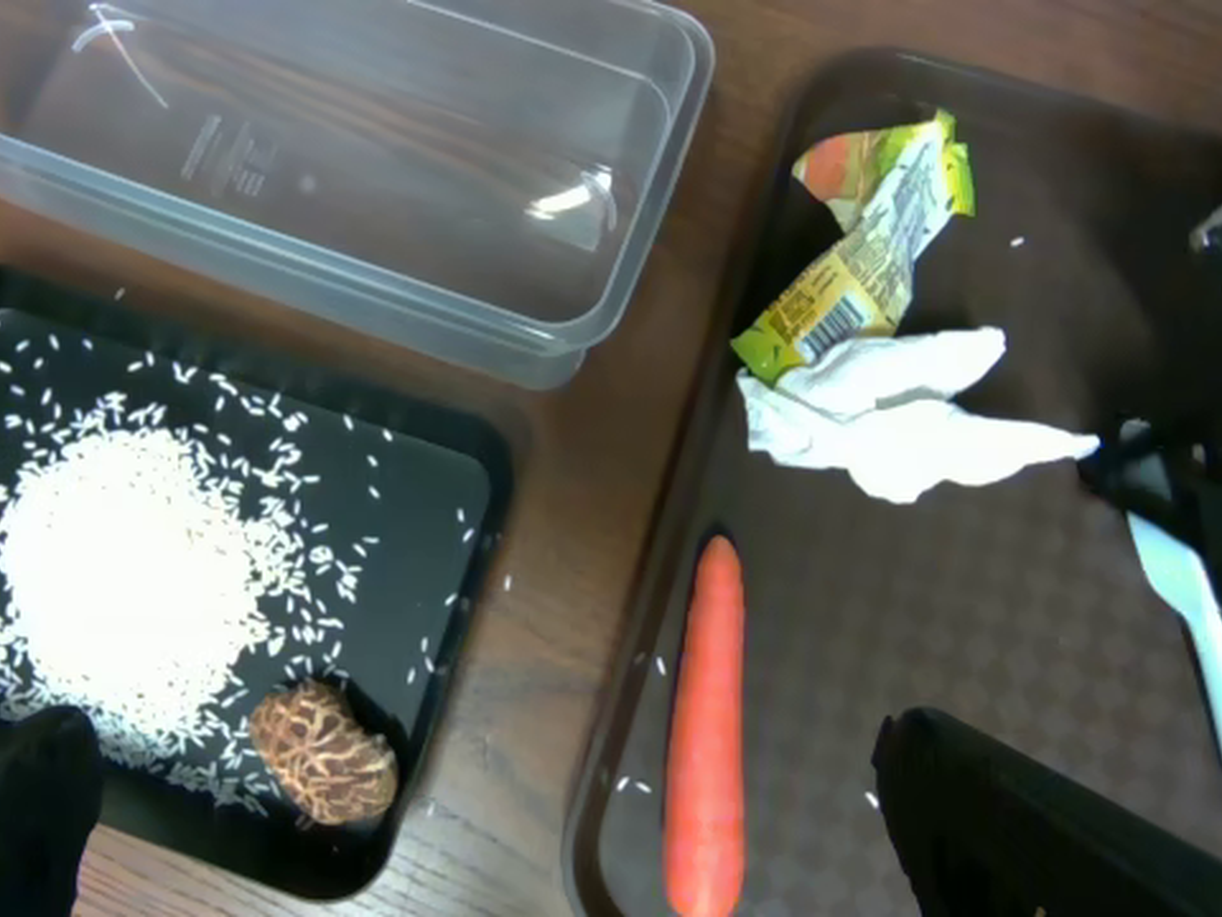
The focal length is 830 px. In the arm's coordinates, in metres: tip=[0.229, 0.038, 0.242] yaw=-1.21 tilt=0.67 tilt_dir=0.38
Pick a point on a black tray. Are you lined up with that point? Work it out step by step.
Black tray: at (322, 864)
Where the gripper would land if lowered vertically: (499, 669)
Error right in the image: about -0.069 m
Error up in the image: about -0.075 m
Image right, in the arm's axes = (cos(yaw), sin(yaw)) = (cos(-1.21), sin(-1.21)) = (0.353, -0.936)
Image up, in the arm's axes = (-sin(yaw), cos(yaw)) = (0.936, 0.353)
Move = error right * image right + error up * image up = -0.069 * (0.353, -0.936) + (-0.075) * (0.936, 0.353) = (-0.095, 0.038) m
Goal = tip + move = (0.229, 0.038) + (-0.095, 0.038) = (0.134, 0.076) m
Length of the move = sqrt((-0.095)^2 + 0.038^2) = 0.102 m
Lined up (within 0.02 m)? 0.102 >= 0.02, so no
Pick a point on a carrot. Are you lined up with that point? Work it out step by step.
Carrot: at (706, 727)
Where the gripper would land if lowered vertically: (499, 669)
Error right in the image: about 0.079 m
Error up in the image: about -0.019 m
Image right, in the arm's axes = (cos(yaw), sin(yaw)) = (cos(-1.21), sin(-1.21)) = (0.353, -0.936)
Image up, in the arm's axes = (-sin(yaw), cos(yaw)) = (0.936, 0.353)
Move = error right * image right + error up * image up = 0.079 * (0.353, -0.936) + (-0.019) * (0.936, 0.353) = (0.010, -0.081) m
Goal = tip + move = (0.229, 0.038) + (0.010, -0.081) = (0.239, -0.043) m
Length of the move = sqrt(0.010^2 + (-0.081)^2) = 0.082 m
Lined up (within 0.02 m)? 0.082 >= 0.02, so no
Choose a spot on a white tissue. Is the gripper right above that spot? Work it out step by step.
White tissue: at (859, 416)
Where the gripper would land if lowered vertically: (499, 669)
Error right in the image: about 0.142 m
Error up in the image: about 0.099 m
Image right, in the arm's axes = (cos(yaw), sin(yaw)) = (cos(-1.21), sin(-1.21)) = (0.353, -0.936)
Image up, in the arm's axes = (-sin(yaw), cos(yaw)) = (0.936, 0.353)
Move = error right * image right + error up * image up = 0.142 * (0.353, -0.936) + 0.099 * (0.936, 0.353) = (0.143, -0.098) m
Goal = tip + move = (0.229, 0.038) + (0.143, -0.098) = (0.372, -0.060) m
Length of the move = sqrt(0.143^2 + (-0.098)^2) = 0.173 m
Lined up (within 0.02 m)? 0.173 >= 0.02, so no
